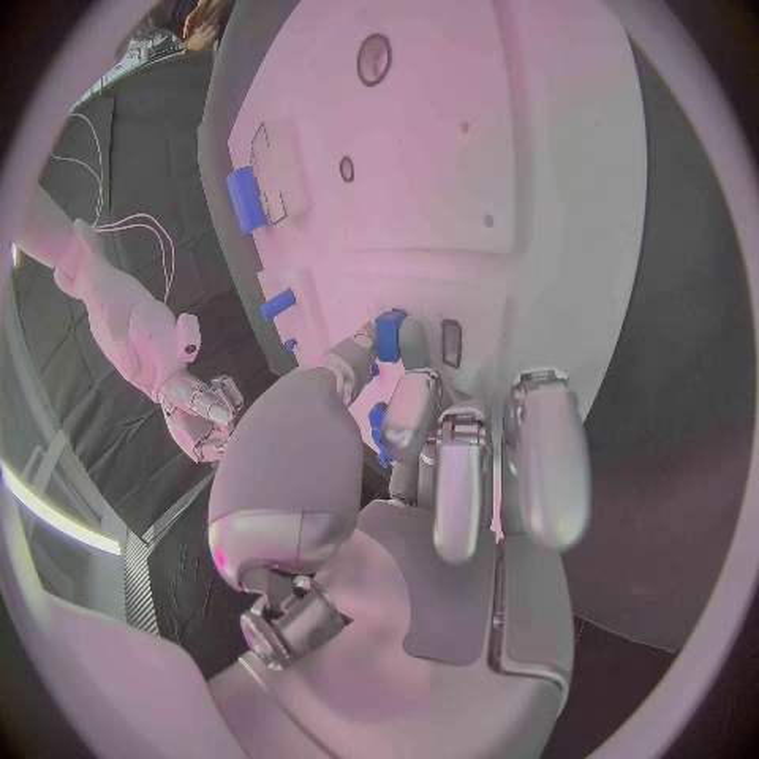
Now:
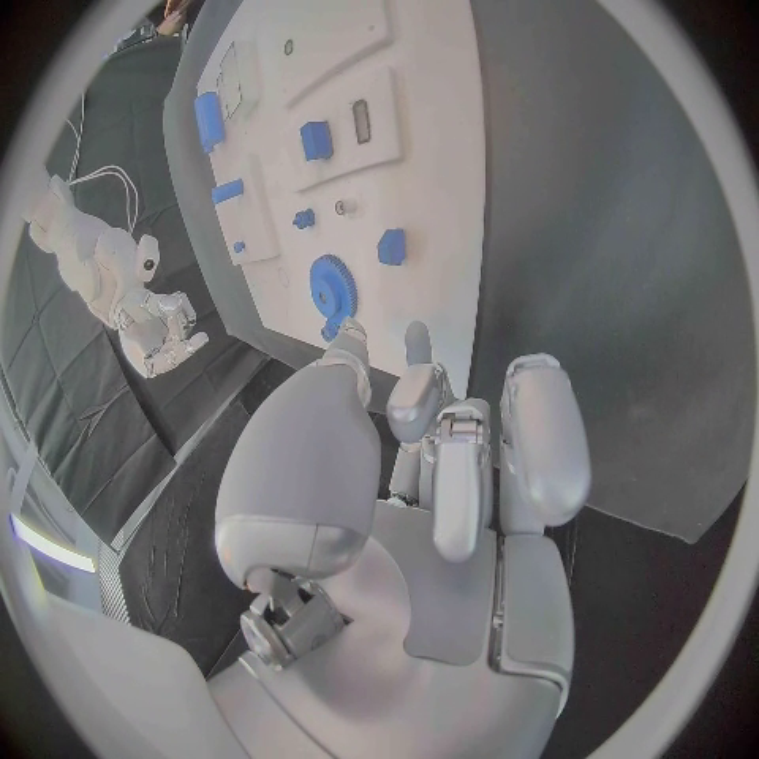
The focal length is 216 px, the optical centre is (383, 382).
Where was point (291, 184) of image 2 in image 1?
[353, 331]
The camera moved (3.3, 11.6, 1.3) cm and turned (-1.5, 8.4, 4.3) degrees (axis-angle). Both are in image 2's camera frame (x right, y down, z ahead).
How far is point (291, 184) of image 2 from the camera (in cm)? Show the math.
In image 1: (353, 331)
Lens distortion: too large to triangulate
Depth by eye ≈ 16.5 cm
